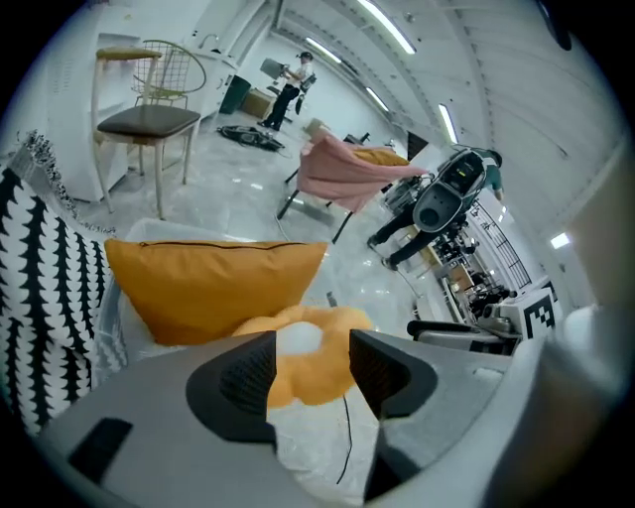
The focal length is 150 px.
distance camera pixel x=383, y=244
Use m. Tell me briefly.
=> Approximately 2.05 metres.
Estimate the true distance between pixel x=383, y=244 and pixel x=349, y=229. Use m. Tell me briefly.
=> About 0.75 metres apart.
depth from camera for pixel x=405, y=280
Use m. Tell me briefly.
=> Depth: 1.83 metres.
Estimate how far pixel x=212, y=243 lies from pixel x=405, y=280 in the physical scene. Use m. Tell me briefly.
=> About 2.13 metres.
How far back is pixel x=212, y=133 relative to pixel x=212, y=243, as seen by the camera? Use m. Tell me briefly.
=> 0.91 metres.
Which is closer to where the photo was taken from, pixel x=349, y=229 or pixel x=185, y=323? Tell me briefly.
=> Looks like pixel x=185, y=323.
Length of the straight line joining pixel x=185, y=323 and pixel x=212, y=133? Use m. Tell me briefly.
=> 1.93 metres or so.
Distance of pixel x=260, y=163 from the lens? Use m. Tell me briefly.
=> Around 1.35 metres.
